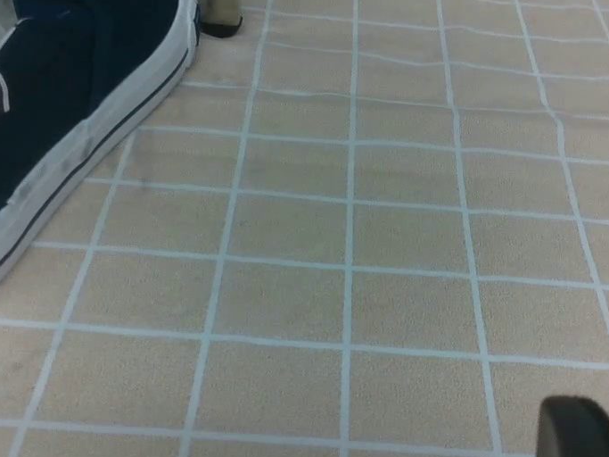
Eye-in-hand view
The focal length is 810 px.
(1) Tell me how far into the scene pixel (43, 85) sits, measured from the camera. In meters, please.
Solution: Pixel (43, 85) sits about 0.356 m away.
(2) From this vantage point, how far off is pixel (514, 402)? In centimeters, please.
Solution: Close to 31.1 cm.
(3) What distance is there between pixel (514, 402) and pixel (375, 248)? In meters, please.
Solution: Estimated: 0.101 m.
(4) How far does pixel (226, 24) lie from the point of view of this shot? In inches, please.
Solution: It's 20.3 in away.
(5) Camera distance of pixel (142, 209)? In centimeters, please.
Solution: 39.1 cm from the camera.
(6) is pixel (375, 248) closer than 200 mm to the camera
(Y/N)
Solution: N
